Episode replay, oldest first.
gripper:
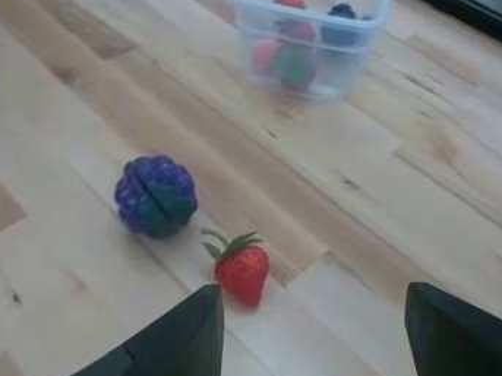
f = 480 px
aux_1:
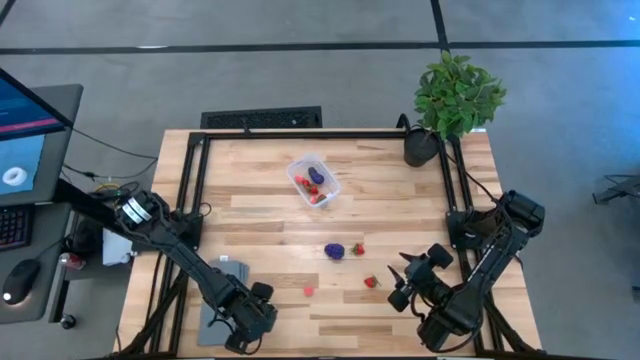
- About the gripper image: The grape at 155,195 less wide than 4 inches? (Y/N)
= Y
